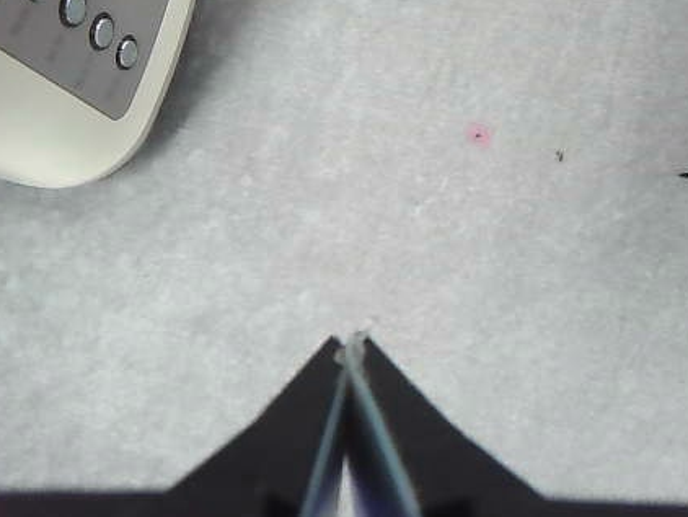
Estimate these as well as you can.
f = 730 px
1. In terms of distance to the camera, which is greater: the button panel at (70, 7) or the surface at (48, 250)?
The surface at (48, 250).
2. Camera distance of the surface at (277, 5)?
35.0 centimeters.
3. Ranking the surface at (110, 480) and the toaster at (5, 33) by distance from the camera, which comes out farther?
The surface at (110, 480).
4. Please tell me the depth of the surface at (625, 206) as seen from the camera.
31.7 centimeters.
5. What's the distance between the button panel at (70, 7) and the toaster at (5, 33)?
3.0 centimeters.
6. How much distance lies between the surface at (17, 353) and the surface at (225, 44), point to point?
17.6 centimeters.
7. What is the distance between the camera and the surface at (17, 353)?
35.3 centimeters.
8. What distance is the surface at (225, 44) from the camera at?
35.2 centimeters.
